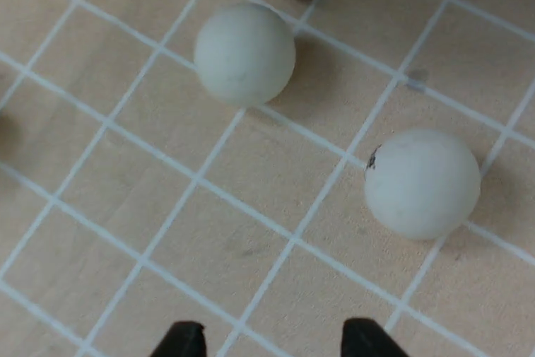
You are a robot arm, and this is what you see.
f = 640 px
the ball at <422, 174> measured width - 4 centimetres
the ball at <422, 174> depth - 21 centimetres
